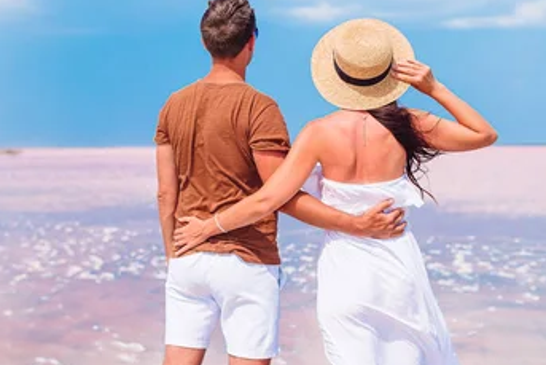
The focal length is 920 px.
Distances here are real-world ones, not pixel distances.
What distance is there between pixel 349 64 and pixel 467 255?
8467mm

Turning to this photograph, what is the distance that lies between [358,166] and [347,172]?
0.05 meters

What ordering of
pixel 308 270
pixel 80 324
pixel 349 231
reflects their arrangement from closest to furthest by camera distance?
pixel 349 231, pixel 80 324, pixel 308 270

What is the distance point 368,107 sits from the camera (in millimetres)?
3282

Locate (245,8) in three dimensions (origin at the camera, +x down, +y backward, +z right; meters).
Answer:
(-0.66, -3.49, -0.10)

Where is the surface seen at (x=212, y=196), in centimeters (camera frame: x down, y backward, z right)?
(5, -352, -23)

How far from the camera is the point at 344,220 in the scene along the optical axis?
331 cm

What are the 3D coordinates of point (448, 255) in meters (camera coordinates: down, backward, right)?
(0.89, -11.34, 2.13)

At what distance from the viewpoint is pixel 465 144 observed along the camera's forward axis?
133 inches

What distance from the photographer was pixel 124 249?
11936 mm

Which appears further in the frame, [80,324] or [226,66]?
[80,324]

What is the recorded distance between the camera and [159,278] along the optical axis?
385 inches

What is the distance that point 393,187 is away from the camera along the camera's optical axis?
334 centimetres

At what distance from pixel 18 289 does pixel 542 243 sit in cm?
720

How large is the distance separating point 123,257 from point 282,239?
2713 mm

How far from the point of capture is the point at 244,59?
140 inches

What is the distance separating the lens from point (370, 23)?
3.34 metres

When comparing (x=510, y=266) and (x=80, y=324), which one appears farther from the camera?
(x=510, y=266)

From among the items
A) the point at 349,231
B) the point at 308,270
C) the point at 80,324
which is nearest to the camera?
the point at 349,231

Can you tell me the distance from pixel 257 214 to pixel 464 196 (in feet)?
60.0

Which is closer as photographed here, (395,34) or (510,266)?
(395,34)

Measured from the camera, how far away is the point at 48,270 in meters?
10.4

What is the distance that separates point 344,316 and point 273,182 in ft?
1.83
